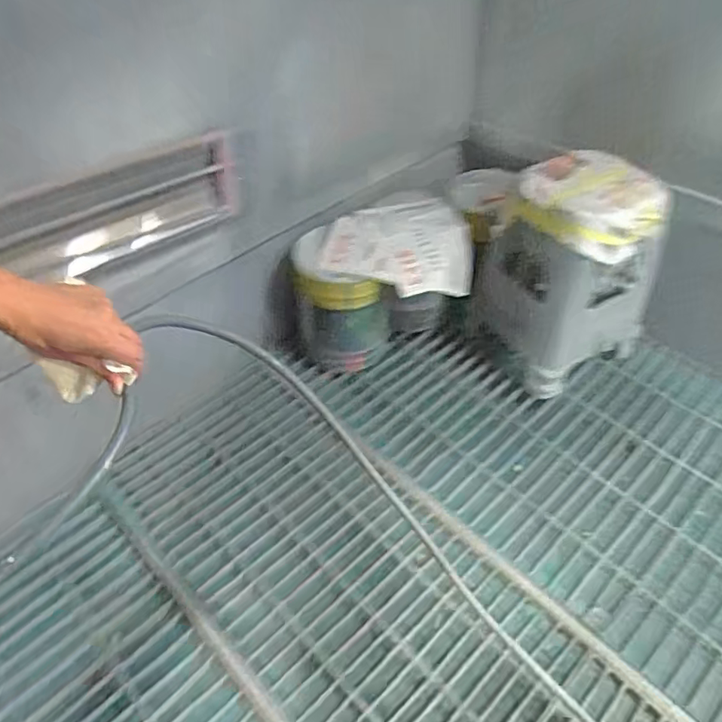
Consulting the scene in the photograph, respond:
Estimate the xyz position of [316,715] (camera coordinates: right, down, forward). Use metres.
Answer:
(-0.087, 0.685, 1.099)

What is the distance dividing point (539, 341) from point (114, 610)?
1.281 meters

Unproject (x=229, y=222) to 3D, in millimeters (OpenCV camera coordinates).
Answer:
(-308, -324, 1346)

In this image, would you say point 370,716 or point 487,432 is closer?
point 370,716

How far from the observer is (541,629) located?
46.74 inches

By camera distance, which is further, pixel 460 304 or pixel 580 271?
pixel 460 304

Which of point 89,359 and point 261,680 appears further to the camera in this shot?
point 261,680

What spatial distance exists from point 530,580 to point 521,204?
0.884 meters

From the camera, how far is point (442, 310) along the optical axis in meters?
1.744

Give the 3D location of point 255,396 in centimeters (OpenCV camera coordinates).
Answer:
(-31.1, 10.4, 169.2)

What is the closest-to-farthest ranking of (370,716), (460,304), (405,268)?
(370,716)
(405,268)
(460,304)

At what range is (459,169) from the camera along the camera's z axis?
1.932 meters

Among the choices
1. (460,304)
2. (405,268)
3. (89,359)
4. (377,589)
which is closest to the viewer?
(89,359)

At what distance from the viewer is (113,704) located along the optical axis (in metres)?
1.141

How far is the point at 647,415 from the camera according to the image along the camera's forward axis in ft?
5.160

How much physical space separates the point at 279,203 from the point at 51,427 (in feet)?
2.524

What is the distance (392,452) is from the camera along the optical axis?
1557 mm

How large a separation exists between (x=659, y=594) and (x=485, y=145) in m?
1.298

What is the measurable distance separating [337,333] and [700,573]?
1.037 metres

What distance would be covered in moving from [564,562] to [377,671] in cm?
48.7

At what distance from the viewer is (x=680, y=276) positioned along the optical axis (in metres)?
1.573

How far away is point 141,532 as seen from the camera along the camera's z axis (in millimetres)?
1363

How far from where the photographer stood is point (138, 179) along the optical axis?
3.926 ft
